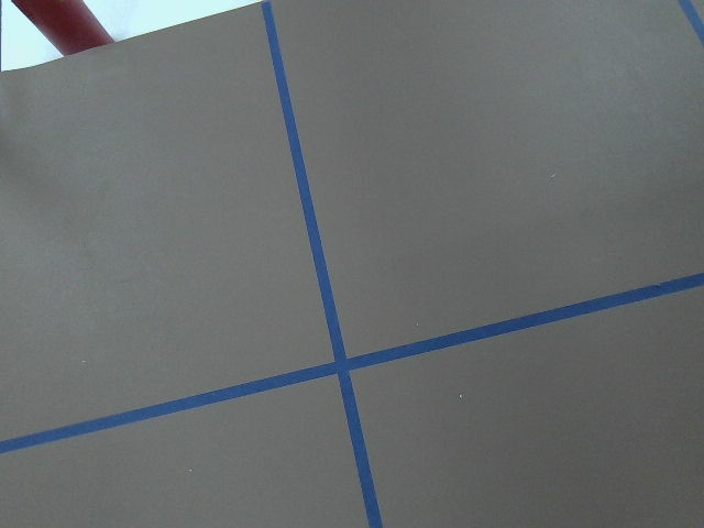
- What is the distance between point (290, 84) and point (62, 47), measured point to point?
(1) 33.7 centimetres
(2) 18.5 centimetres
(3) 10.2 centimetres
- (1)
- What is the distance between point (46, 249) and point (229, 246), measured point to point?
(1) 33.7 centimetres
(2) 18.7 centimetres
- (2)
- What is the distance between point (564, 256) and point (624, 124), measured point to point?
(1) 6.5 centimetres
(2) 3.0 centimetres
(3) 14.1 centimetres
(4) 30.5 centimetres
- (3)
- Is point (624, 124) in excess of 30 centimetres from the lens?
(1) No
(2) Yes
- (2)
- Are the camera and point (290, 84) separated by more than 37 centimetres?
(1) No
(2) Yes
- (2)
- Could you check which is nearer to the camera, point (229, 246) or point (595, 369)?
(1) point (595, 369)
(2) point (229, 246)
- (1)
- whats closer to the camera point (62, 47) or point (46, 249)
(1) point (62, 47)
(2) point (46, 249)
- (2)
